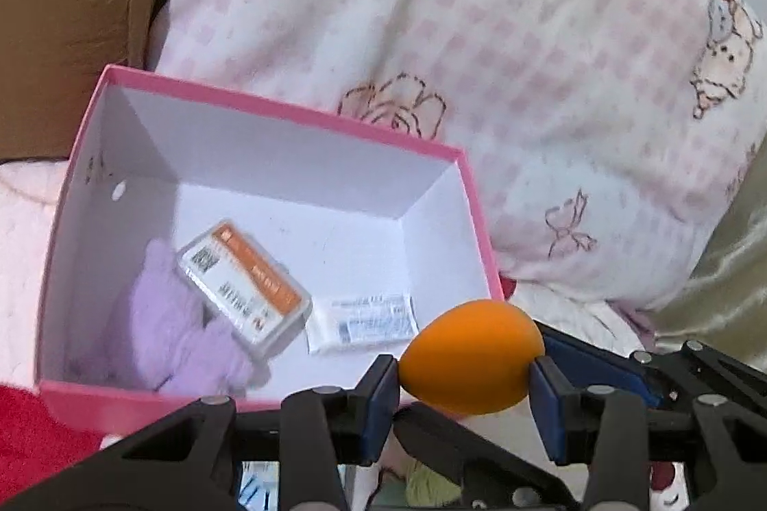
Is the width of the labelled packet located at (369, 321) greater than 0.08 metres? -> No.
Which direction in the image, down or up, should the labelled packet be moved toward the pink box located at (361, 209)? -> up
